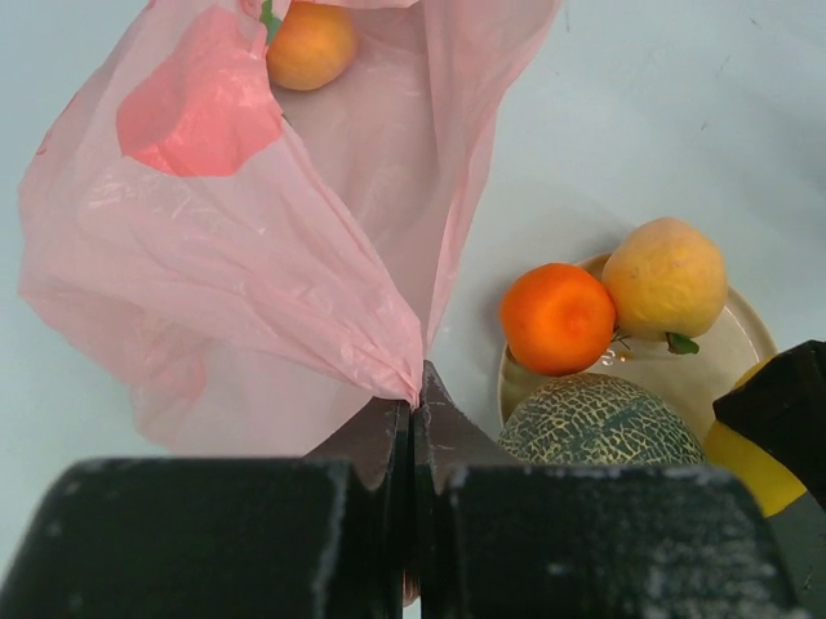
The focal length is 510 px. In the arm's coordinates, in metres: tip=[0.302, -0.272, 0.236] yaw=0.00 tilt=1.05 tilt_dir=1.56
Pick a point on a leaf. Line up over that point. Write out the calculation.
Leaf: at (680, 344)
Spot straight below the gripper: (409, 367)
Error right in the picture: about 0.173 m
Error up in the picture: about 0.021 m
Picture right, in the arm's axes = (cos(yaw), sin(yaw)) = (cos(0.00), sin(0.00)) = (1.000, 0.000)
Picture up, in the arm's axes = (-sin(yaw), cos(yaw)) = (0.000, 1.000)
Move = error right * picture right + error up * picture up = 0.173 * (1.000, 0.000) + 0.021 * (0.000, 1.000) = (0.173, 0.021) m
Target = tip + move = (0.302, -0.272) + (0.173, 0.021) = (0.475, -0.251) m
Length of the move = sqrt(0.173^2 + 0.021^2) = 0.174 m
Lined up to begin with (within 0.02 m)? 0.174 >= 0.02, so no
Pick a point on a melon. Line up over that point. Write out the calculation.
Melon: at (581, 418)
Spot straight below the gripper: (409, 367)
Error right in the picture: about 0.088 m
Error up in the picture: about -0.021 m
Picture right, in the arm's axes = (cos(yaw), sin(yaw)) = (cos(0.00), sin(0.00)) = (1.000, 0.000)
Picture up, in the arm's axes = (-sin(yaw), cos(yaw)) = (0.000, 1.000)
Move = error right * picture right + error up * picture up = 0.088 * (1.000, 0.000) + (-0.021) * (0.000, 1.000) = (0.088, -0.021) m
Target = tip + move = (0.302, -0.272) + (0.088, -0.021) = (0.390, -0.293) m
Length of the move = sqrt(0.088^2 + (-0.021)^2) = 0.090 m
Lined up to begin with (within 0.02 m)? 0.090 >= 0.02, so no
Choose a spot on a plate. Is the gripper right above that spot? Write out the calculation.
Plate: at (689, 381)
Spot straight below the gripper: (409, 367)
Error right in the picture: about 0.203 m
Error up in the picture: about -0.001 m
Picture right, in the arm's axes = (cos(yaw), sin(yaw)) = (cos(0.00), sin(0.00)) = (1.000, 0.000)
Picture up, in the arm's axes = (-sin(yaw), cos(yaw)) = (0.000, 1.000)
Move = error right * picture right + error up * picture up = 0.203 * (1.000, 0.000) + (-0.001) * (0.000, 1.000) = (0.203, -0.001) m
Target = tip + move = (0.302, -0.272) + (0.203, -0.001) = (0.505, -0.273) m
Length of the move = sqrt(0.203^2 + (-0.001)^2) = 0.203 m
Lined up (within 0.02 m)? 0.203 >= 0.02, so no
